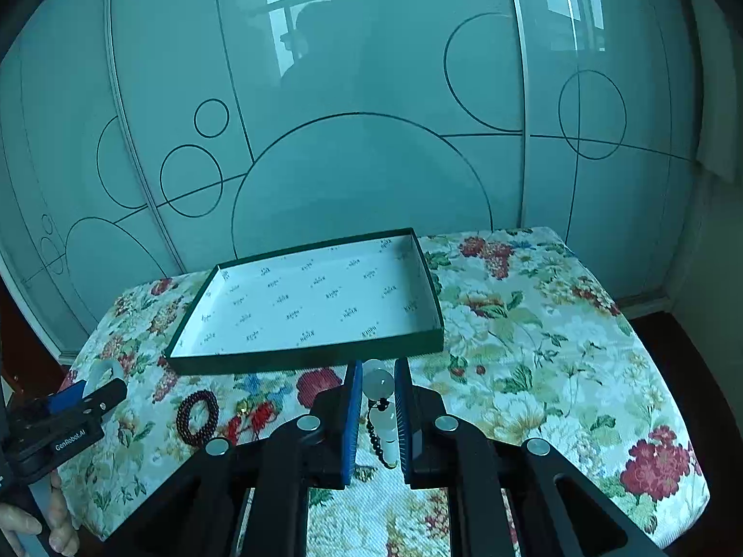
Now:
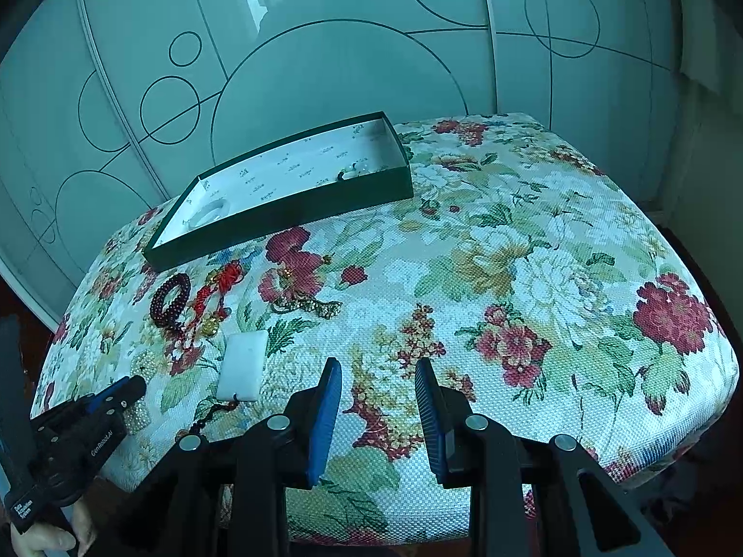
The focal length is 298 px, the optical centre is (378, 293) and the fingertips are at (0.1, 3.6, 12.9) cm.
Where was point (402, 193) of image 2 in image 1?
[432, 348]
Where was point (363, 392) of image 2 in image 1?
[396, 547]
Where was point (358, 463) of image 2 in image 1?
out of view
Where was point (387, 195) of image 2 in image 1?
[418, 350]
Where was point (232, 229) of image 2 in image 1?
[260, 360]
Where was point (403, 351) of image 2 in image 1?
[429, 516]
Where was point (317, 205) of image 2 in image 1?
[349, 353]
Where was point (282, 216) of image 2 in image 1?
[313, 359]
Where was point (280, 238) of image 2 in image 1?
[311, 379]
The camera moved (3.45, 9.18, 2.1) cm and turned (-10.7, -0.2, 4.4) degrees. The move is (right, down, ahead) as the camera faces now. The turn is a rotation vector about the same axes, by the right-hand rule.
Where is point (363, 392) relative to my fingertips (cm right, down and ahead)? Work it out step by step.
Match in image 1: (396, 547)
Lens distortion: too large to triangulate
Estimated depth ≈ 16.5 cm
Right of the camera ≈ -0.9 cm
Down from the camera ≈ 5.7 cm
From the fingertips = (right, down, depth) - fingertips = (-0.9, 5.7, 16.5) - (0.1, 3.6, 12.9) = (-1.0, 2.1, 3.6) cm
Between the fingers? no
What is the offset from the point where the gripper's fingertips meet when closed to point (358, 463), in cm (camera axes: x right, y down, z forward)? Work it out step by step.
Match in image 1: out of view, so can't triangulate
Estimated depth ≈ 13.8 cm
Right of the camera ≈ -1.1 cm
Down from the camera ≈ 9.0 cm
From the fingertips = (right, down, depth) - fingertips = (-1.1, 9.0, 13.8) - (0.1, 3.6, 12.9) = (-1.2, 5.4, 0.9) cm
Between the fingers? no
